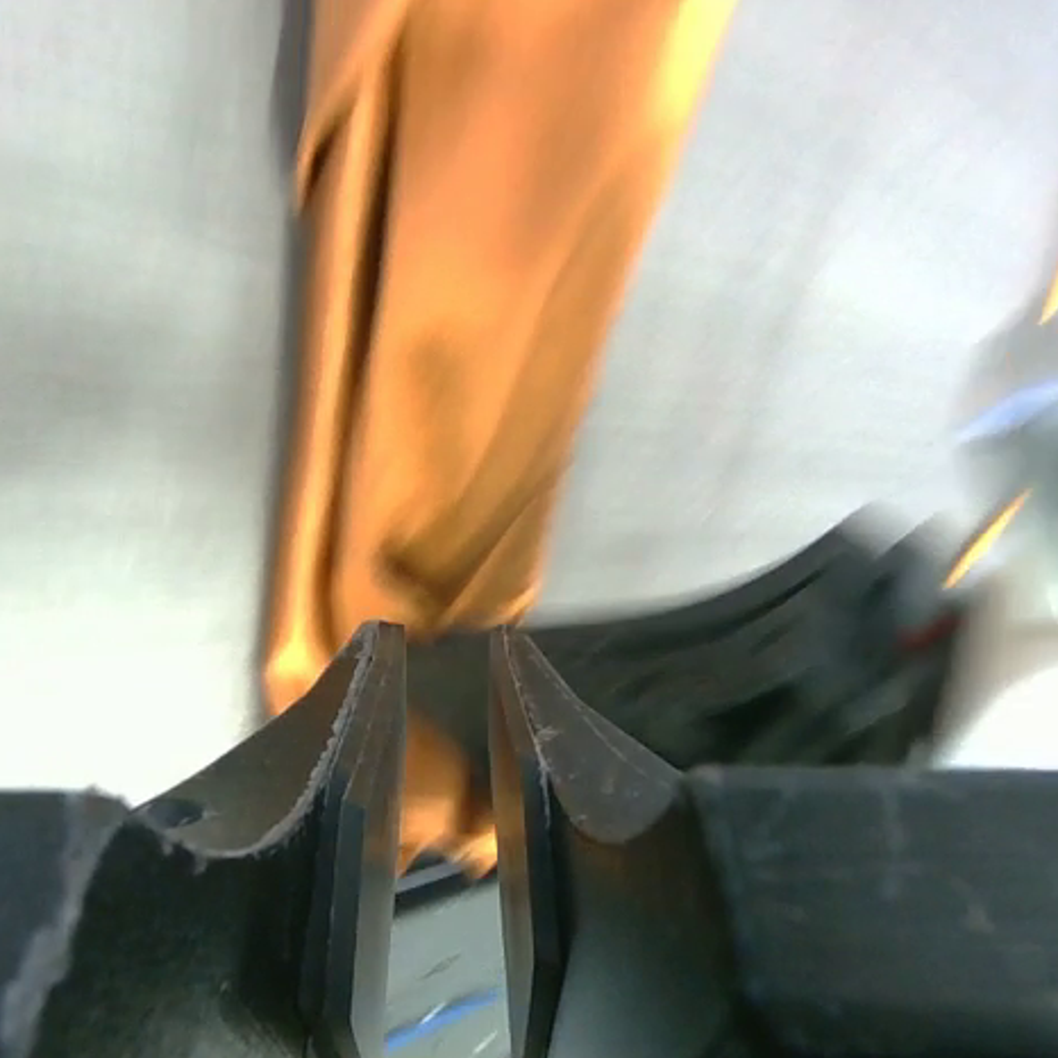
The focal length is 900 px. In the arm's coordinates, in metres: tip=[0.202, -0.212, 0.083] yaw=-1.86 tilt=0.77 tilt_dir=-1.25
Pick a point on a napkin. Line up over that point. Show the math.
Napkin: at (462, 284)
Spot straight below the gripper: (242, 505)
Offset right in the image: about 0.056 m
Offset up in the image: about 0.044 m
Image right, in the arm's axes = (cos(yaw), sin(yaw)) = (cos(-1.86), sin(-1.86)) = (-0.285, -0.958)
Image up, in the arm's axes = (-sin(yaw), cos(yaw)) = (0.958, -0.285)
Move = offset right * image right + offset up * image up = 0.056 * (-0.285, -0.958) + 0.044 * (0.958, -0.285) = (0.026, -0.066) m
Target = tip + move = (0.202, -0.212) + (0.026, -0.066) = (0.228, -0.278) m
Length of the move = sqrt(0.026^2 + (-0.066)^2) = 0.071 m
Lined up to begin with (within 0.02 m)? 0.071 >= 0.02, so no
